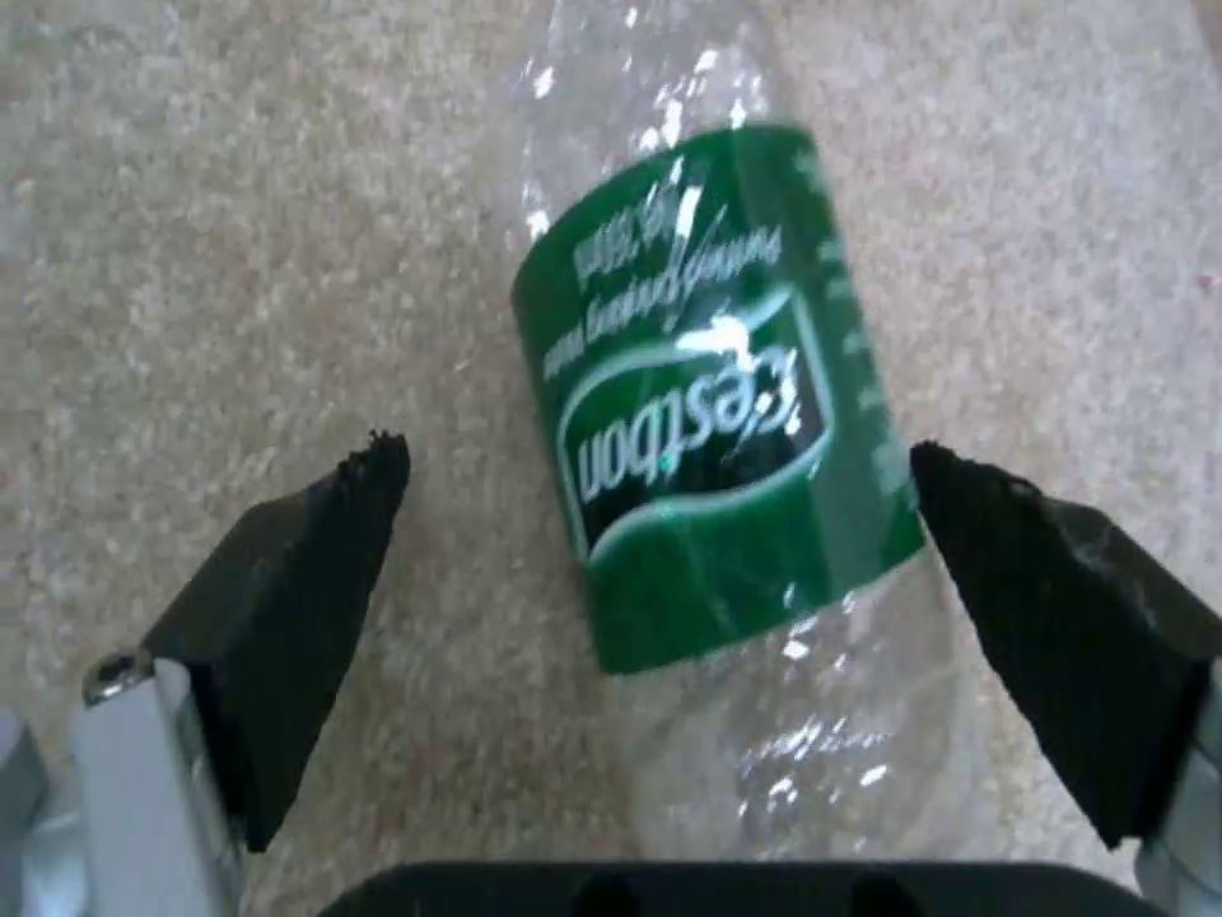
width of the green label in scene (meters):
0.052
